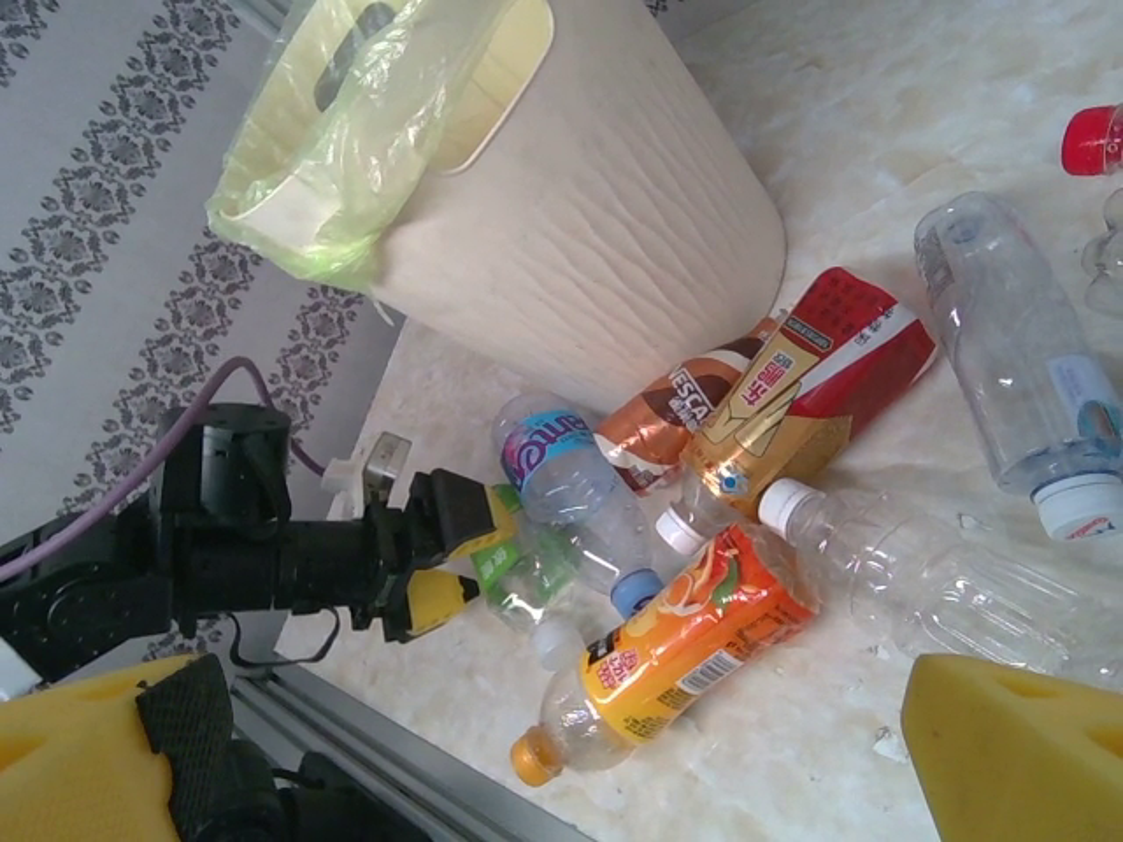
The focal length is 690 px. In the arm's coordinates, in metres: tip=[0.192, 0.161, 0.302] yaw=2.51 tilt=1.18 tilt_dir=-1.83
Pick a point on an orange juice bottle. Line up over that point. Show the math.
Orange juice bottle: at (743, 597)
Going straight down, the gripper lands at: (1049, 815)
Gap right in the picture ≈ -0.089 m
Gap up in the picture ≈ 0.097 m
Picture right, in the arm's axes = (cos(yaw), sin(yaw)) = (cos(2.51), sin(2.51)) = (-0.807, 0.590)
Picture up, in the arm's axes = (-sin(yaw), cos(yaw)) = (-0.590, -0.807)
Move = gap right * picture right + gap up * picture up = -0.089 * (-0.807, 0.590) + 0.097 * (-0.590, -0.807) = (0.015, -0.131) m
New position = tip + move = (0.192, 0.161) + (0.015, -0.131) = (0.207, 0.030) m
Length of the move = sqrt(0.015^2 + (-0.131)^2) = 0.132 m
Lined up before moving (within 0.02 m)? 0.132 >= 0.02, so no
